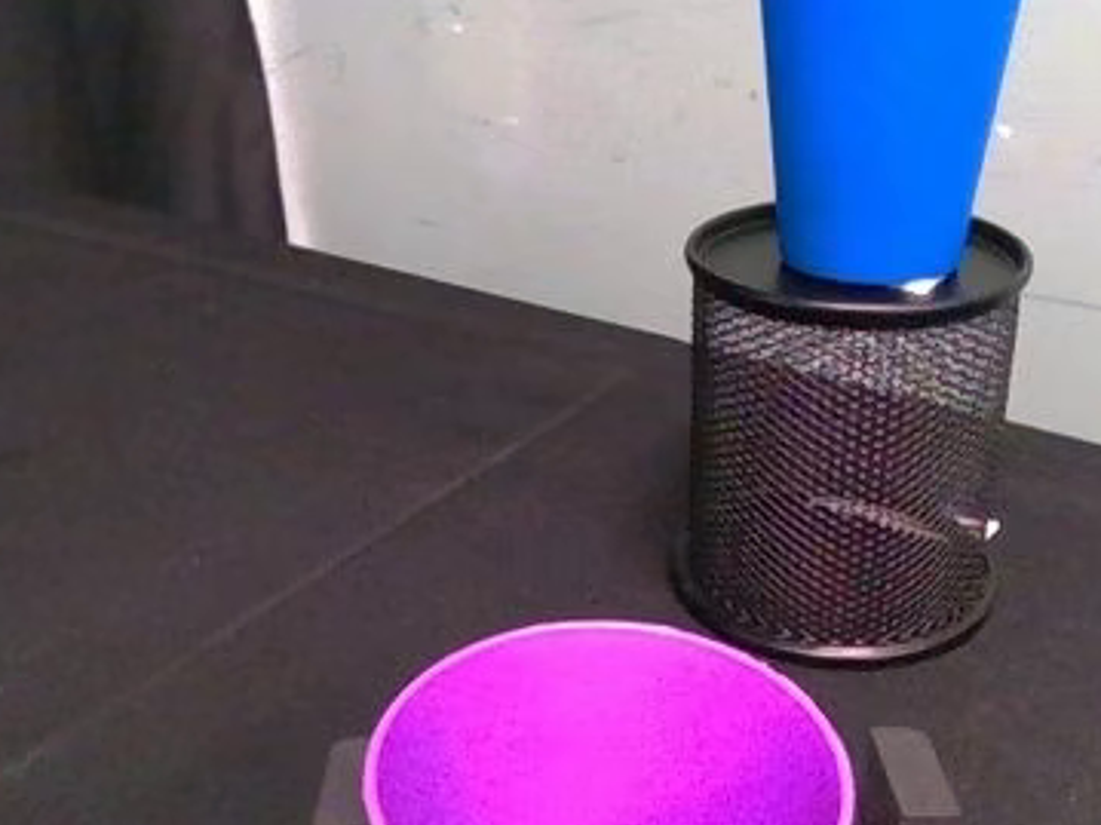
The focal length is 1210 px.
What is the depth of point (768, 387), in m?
0.289
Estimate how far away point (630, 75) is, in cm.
81.8
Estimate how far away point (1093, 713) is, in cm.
29.0
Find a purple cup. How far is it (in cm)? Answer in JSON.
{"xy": [608, 805], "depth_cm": 16.8}
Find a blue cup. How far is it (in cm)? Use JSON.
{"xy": [887, 1], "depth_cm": 25.4}
